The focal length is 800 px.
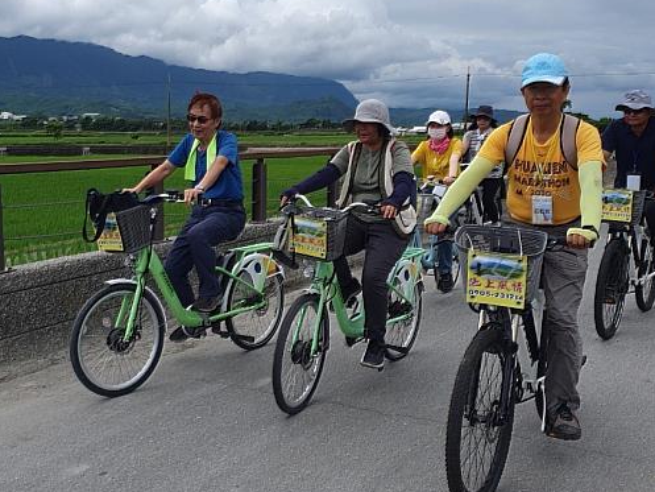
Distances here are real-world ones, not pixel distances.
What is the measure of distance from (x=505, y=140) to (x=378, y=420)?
66.8 inches

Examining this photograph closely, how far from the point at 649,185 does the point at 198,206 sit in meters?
3.78

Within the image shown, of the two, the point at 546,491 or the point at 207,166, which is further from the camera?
the point at 207,166

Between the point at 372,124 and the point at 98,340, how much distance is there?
2.12 metres

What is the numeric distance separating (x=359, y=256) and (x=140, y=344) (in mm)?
5045

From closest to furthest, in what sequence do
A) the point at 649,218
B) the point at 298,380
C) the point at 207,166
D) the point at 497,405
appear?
the point at 497,405
the point at 298,380
the point at 207,166
the point at 649,218

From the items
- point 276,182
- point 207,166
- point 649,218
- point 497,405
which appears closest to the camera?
point 497,405

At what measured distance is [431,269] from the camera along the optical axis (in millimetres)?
8175

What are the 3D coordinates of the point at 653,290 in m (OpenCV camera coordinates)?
(2.84, 0.38, 7.22)

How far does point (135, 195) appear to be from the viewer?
5117mm

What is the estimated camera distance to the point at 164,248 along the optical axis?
6981 mm

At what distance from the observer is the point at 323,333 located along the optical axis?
4.88 m

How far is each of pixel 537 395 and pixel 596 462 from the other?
408 mm

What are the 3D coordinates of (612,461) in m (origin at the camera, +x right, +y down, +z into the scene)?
(1.38, 1.04, 4.08)

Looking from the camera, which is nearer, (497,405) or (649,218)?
(497,405)

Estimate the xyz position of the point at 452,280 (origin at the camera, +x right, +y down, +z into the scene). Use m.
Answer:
(1.24, 0.34, 8.14)

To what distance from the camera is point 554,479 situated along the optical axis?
387 cm

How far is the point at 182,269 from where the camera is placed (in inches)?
214

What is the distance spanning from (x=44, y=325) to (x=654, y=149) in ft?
16.4

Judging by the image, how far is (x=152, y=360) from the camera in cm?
515

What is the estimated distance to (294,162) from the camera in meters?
33.7

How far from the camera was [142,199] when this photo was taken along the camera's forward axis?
17.1 feet

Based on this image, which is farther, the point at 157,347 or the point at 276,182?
the point at 276,182
